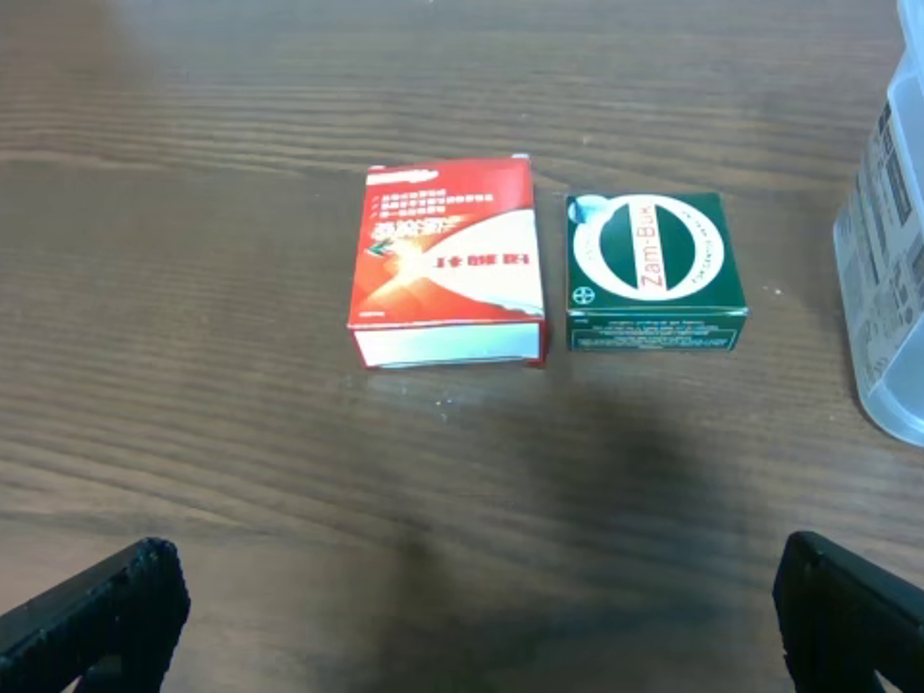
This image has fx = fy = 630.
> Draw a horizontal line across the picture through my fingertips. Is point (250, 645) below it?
yes
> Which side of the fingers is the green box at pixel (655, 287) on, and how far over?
7.0 cm to the right
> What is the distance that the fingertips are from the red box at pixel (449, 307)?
14.0 cm
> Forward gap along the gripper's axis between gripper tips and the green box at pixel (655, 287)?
14.2 cm
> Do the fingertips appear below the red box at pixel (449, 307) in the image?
yes
